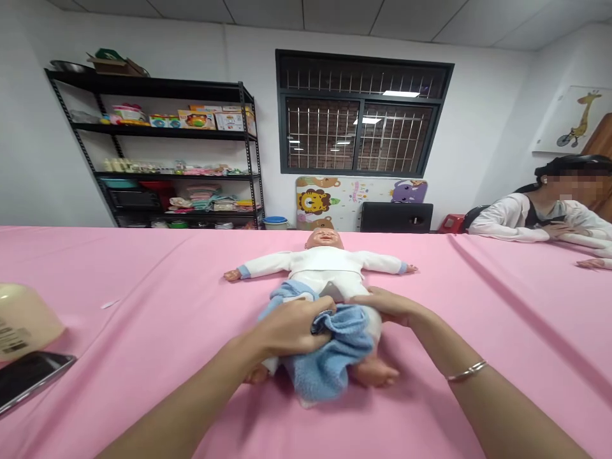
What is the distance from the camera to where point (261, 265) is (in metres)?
0.524

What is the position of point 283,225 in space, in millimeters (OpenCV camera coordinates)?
(-260, -63, 2432)

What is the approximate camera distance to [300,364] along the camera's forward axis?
236 mm

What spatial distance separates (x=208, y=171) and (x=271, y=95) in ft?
3.775

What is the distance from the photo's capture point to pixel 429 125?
207.1cm

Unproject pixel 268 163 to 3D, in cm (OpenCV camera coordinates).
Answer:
(-40.0, -94.6, 223.5)

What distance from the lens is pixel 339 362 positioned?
236 millimetres

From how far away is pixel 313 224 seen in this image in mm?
2449

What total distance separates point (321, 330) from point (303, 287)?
4.14 inches

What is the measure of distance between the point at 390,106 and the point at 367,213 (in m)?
1.603

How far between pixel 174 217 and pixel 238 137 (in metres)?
1.453

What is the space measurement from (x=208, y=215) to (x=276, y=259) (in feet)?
7.154

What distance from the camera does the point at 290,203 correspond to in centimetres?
235.2

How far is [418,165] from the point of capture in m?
2.322

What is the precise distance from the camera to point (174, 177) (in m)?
2.280

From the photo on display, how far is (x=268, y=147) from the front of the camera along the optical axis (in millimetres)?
2197

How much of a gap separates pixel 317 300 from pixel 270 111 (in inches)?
97.61

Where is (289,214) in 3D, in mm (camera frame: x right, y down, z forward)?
(-187, -239, 2406)
